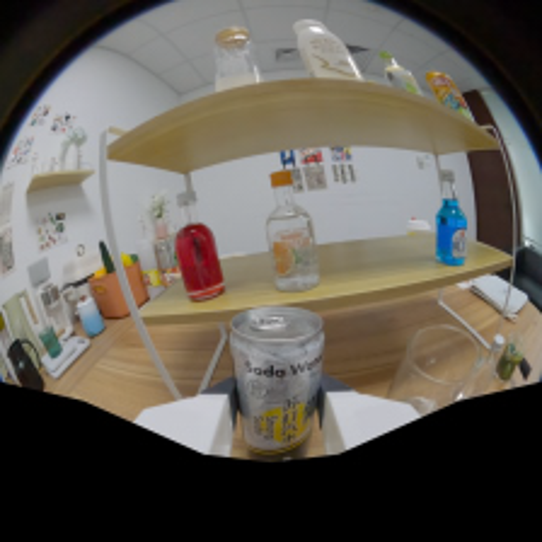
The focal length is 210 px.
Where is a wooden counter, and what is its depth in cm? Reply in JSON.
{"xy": [146, 376], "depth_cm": 29.6}
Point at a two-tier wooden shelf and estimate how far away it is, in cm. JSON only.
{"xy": [364, 272], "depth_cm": 18.8}
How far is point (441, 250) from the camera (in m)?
0.163
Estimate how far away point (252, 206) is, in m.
1.896
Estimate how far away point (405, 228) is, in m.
1.838
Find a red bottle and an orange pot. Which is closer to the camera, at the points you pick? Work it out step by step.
Red bottle: at (199, 260), depth ~ 17.4 cm
Orange pot: at (117, 291), depth ~ 52.2 cm
Compare the depths: 17.4 < 52.2
Answer: red bottle
